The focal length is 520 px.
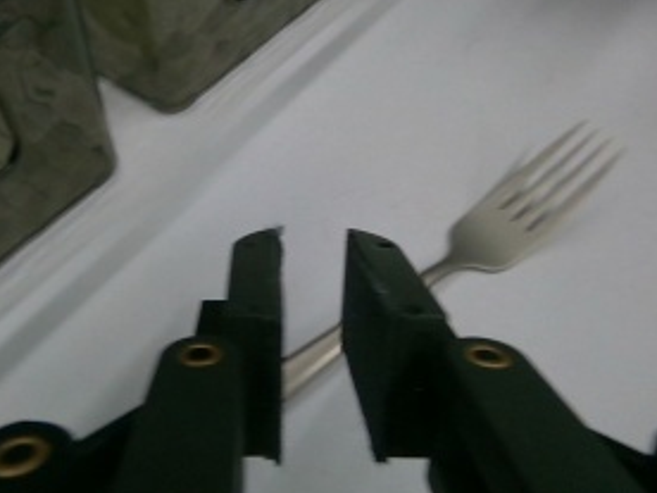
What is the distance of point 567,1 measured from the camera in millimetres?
284

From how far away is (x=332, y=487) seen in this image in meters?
0.135

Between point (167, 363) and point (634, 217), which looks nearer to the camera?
point (167, 363)

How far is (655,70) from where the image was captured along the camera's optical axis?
257mm

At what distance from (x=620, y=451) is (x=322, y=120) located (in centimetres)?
16.9

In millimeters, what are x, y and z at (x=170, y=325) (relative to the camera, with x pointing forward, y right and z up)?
(153, -48, -24)

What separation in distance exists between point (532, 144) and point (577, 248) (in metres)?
0.051

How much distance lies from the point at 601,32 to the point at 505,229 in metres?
0.147

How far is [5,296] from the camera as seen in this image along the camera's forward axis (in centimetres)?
15.0

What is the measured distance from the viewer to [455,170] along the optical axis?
0.205 metres

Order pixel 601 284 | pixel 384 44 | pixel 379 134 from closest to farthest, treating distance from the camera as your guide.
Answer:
1. pixel 601 284
2. pixel 379 134
3. pixel 384 44

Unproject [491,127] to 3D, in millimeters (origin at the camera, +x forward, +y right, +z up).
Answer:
(221, 66, 49)

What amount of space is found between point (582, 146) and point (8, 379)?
0.736 feet

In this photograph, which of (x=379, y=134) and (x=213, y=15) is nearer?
(x=213, y=15)

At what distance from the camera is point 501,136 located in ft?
0.717

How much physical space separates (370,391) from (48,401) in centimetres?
9.9

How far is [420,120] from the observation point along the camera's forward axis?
218 millimetres

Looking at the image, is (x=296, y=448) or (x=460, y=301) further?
(x=460, y=301)

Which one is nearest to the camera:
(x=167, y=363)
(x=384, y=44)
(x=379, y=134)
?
(x=167, y=363)

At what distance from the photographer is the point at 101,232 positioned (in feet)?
0.551

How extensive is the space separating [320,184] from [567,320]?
0.093 metres

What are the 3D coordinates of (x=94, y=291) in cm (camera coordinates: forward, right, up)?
(15.6, -7.4, -1.4)

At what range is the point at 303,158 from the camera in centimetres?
19.9
